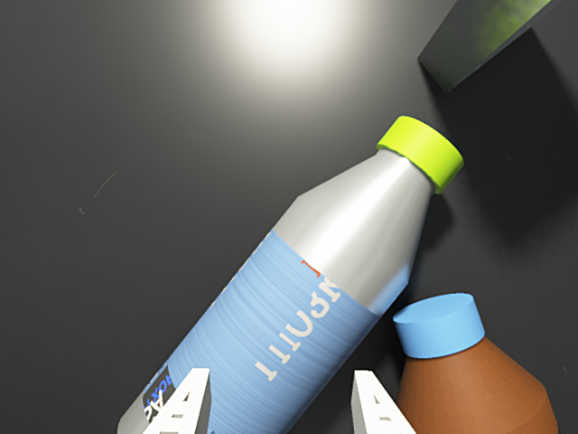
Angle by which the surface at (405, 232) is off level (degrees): 40
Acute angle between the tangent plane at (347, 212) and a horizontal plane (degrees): 32
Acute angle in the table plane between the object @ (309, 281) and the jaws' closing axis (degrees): 52
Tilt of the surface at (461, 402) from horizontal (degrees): 34
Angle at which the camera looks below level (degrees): 88
